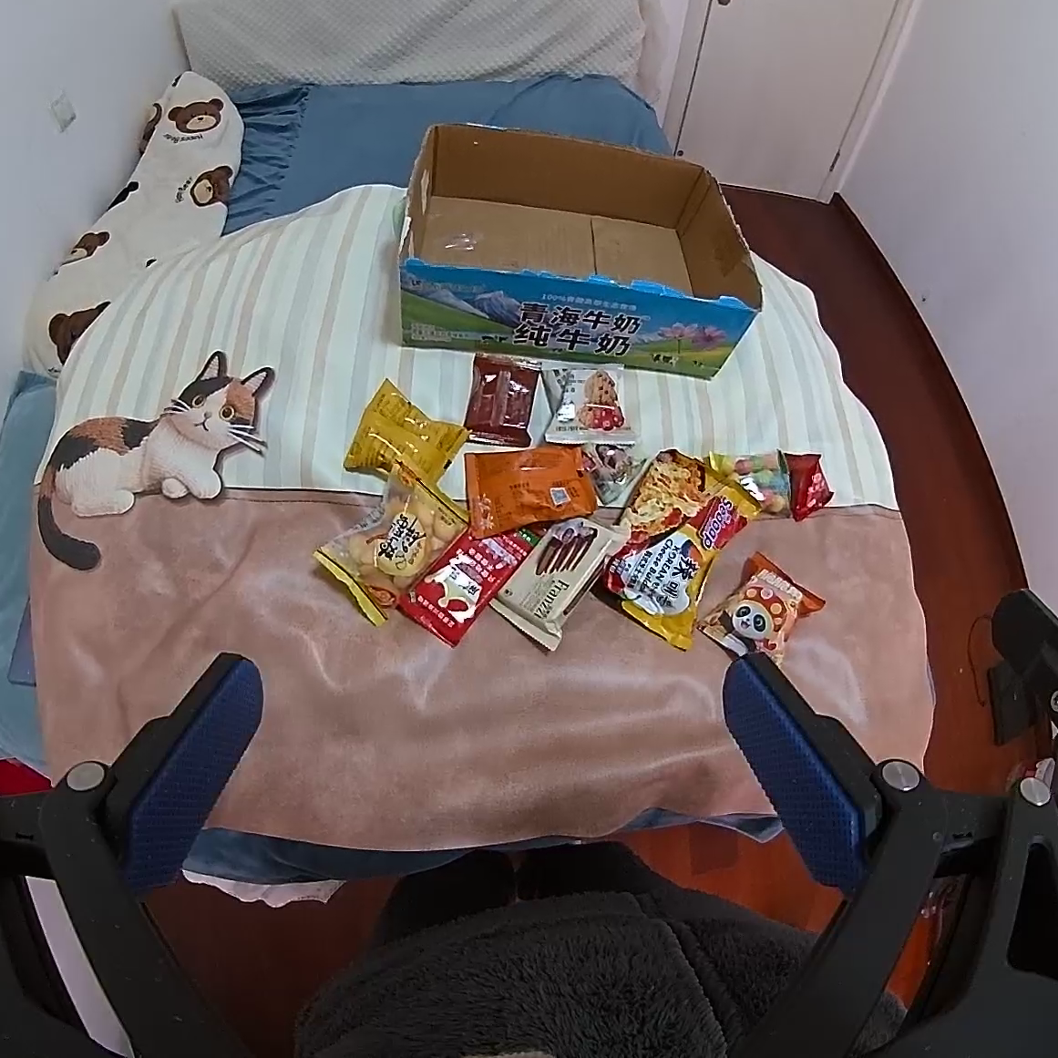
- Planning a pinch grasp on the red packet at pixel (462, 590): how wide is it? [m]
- 0.054 m
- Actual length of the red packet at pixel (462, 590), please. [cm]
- 10.1 cm
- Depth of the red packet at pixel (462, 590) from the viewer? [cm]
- 46.0 cm
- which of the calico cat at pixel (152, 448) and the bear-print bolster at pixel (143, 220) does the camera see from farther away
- The bear-print bolster
